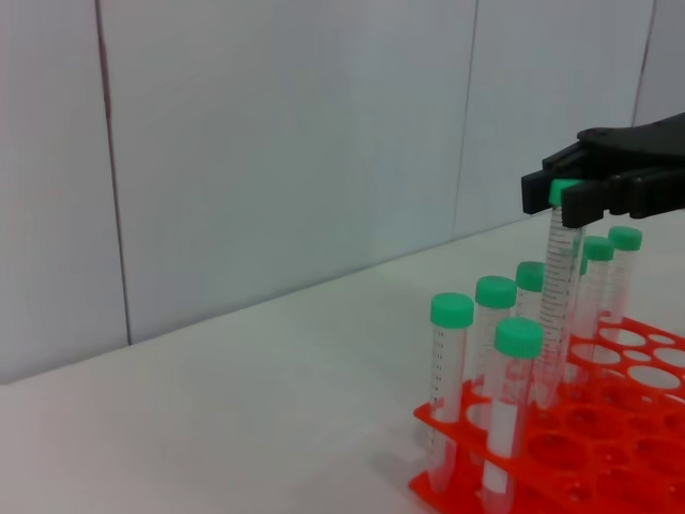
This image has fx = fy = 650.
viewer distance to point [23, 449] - 39 cm
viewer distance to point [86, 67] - 44 cm
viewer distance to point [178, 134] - 49 cm
